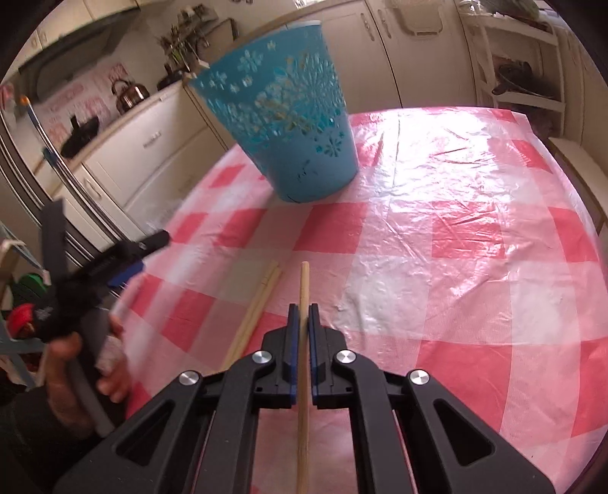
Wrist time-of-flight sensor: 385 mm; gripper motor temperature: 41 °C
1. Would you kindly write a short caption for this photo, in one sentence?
A gripper holds a thin wooden stick above a table with a checked cover in a kitchen.
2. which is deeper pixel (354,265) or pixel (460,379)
Pixel (354,265) is further away.
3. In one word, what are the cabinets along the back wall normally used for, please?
Storage
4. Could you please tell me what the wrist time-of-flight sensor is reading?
The wrist time-of-flight sensor is reading 385 mm.
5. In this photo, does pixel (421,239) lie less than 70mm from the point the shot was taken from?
No
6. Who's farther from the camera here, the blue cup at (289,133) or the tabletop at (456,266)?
The blue cup, it's more distant.
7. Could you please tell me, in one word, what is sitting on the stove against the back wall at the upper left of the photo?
Kettle
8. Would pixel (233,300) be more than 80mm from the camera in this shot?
Yes
